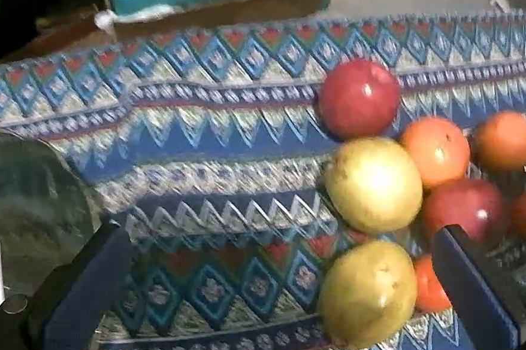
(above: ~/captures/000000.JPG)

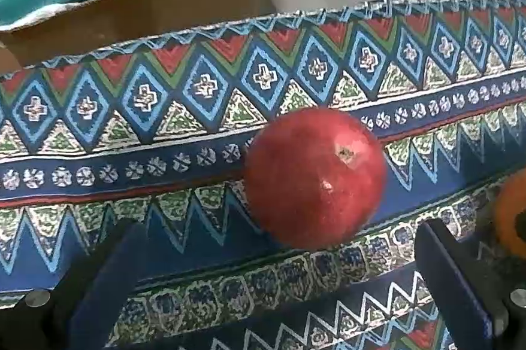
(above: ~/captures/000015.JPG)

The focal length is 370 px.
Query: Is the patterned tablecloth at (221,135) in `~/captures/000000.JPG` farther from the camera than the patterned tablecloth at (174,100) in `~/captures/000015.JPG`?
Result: Yes
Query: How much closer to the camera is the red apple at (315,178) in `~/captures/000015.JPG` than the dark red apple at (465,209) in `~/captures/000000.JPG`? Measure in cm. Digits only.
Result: 8.5
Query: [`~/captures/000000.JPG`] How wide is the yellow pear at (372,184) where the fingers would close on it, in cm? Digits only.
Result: 6.9
